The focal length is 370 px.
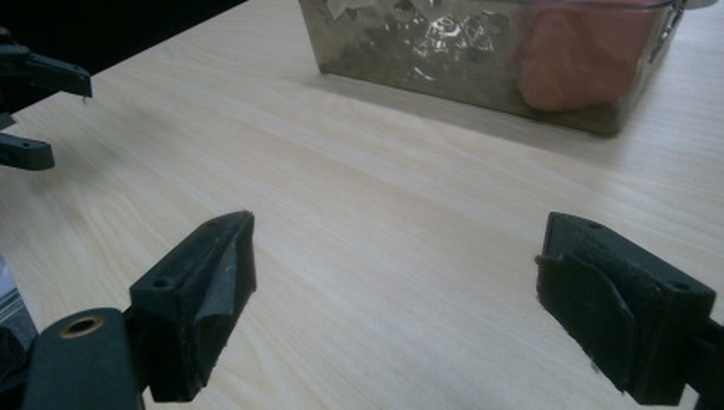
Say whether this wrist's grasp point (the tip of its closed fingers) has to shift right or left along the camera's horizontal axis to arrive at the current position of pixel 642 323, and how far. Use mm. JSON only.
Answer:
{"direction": "right", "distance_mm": 42}

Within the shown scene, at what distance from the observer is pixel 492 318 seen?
0.538 ft

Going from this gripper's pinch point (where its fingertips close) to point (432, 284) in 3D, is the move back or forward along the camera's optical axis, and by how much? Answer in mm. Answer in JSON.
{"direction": "forward", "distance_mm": 68}

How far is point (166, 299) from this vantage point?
0.06 metres

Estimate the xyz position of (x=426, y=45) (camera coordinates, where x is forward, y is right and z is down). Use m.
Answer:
(0.260, 0.045, -0.112)

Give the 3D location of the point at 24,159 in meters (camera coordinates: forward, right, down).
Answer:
(0.242, -0.221, -0.030)

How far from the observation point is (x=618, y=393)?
5.34 inches

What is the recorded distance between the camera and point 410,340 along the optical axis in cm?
16.4

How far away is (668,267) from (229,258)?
8.7 centimetres

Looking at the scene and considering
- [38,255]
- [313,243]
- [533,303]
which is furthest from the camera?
[38,255]

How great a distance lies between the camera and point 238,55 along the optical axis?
43.2cm

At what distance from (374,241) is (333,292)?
37 mm

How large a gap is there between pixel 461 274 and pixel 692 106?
0.19 metres

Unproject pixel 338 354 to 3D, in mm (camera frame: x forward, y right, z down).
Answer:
(165, -10, 67)

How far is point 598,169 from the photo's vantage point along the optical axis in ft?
0.69

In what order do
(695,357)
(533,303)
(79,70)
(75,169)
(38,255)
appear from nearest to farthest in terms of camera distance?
(695,357) → (533,303) → (38,255) → (79,70) → (75,169)

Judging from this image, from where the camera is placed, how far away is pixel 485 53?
0.24 metres

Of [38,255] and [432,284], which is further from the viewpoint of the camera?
[38,255]

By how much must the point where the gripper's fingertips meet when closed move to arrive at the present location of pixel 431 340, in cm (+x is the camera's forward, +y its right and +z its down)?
(5.0, 2.2, 5.3)

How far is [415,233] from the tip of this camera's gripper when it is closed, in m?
0.10

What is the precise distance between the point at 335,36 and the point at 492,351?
26.7 centimetres

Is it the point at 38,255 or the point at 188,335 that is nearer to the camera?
the point at 188,335

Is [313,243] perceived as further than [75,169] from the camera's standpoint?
No

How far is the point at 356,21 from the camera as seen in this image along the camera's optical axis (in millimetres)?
285

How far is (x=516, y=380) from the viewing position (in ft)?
0.48

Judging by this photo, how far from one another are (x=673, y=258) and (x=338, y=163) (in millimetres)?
189

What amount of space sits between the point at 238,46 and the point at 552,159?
38.6cm
